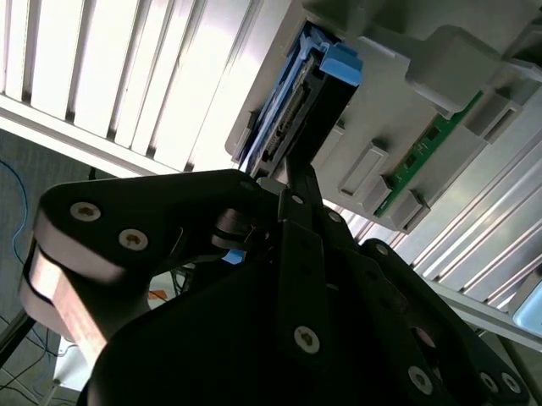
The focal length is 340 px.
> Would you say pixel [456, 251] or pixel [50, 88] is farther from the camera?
pixel [456, 251]
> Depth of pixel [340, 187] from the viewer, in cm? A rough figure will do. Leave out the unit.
33
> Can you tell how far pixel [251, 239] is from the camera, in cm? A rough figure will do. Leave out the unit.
11
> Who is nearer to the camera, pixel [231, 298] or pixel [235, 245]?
pixel [231, 298]
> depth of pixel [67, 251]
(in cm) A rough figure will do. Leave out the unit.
7
